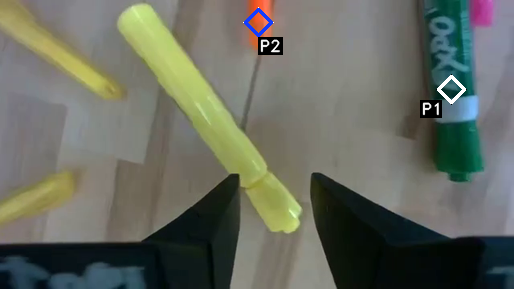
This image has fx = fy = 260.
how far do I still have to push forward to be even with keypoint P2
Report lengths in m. 0.04
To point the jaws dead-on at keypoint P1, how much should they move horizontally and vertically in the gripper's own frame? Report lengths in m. right by 0.08; up by 0.04
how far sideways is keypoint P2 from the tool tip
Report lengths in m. left by 0.01
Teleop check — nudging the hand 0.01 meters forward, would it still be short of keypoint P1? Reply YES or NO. YES.
